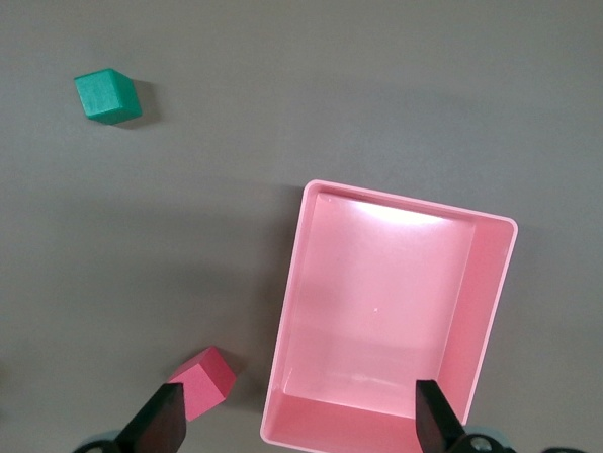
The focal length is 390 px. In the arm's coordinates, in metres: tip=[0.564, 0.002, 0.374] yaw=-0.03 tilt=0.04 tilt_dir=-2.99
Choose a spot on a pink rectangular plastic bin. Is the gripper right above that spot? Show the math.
Pink rectangular plastic bin: pixel (397, 278)
Where the gripper would land: (326, 254)
Offset right in the image ≈ 0.095 m
Offset up in the image ≈ -0.034 m
Image right, in the arm's axes = (cos(yaw), sin(yaw)) = (cos(-0.03), sin(-0.03)) = (1.000, -0.030)
Image up, in the arm's axes = (-sin(yaw), cos(yaw)) = (0.030, 1.000)
Move = offset right × image right + offset up × image up = 0.095 × (1.000, -0.030) + (-0.034) × (0.030, 1.000) = (0.094, -0.037) m
Target = tip + move = (0.564, 0.002) + (0.094, -0.037) = (0.658, -0.035) m
Distance to move = √(0.094² + (-0.037)²) = 0.101 m
Lined up (within 0.02 m)? 0.101 ≥ 0.02, so no
